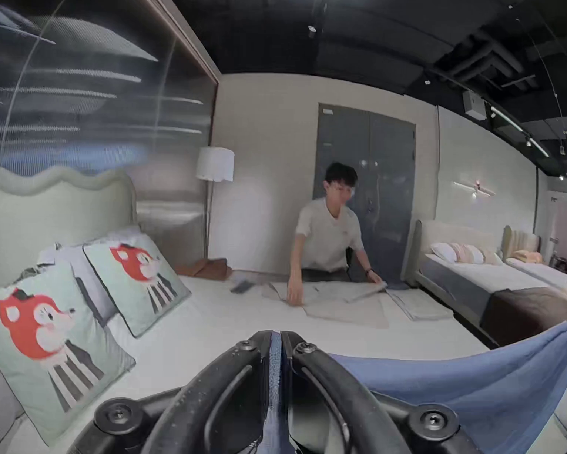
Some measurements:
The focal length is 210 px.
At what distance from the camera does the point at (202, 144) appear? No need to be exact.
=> roughly 8 ft
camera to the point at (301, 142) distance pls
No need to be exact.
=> roughly 8 ft
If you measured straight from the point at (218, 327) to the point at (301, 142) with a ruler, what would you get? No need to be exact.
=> roughly 8 ft
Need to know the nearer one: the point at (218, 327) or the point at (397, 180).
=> the point at (218, 327)
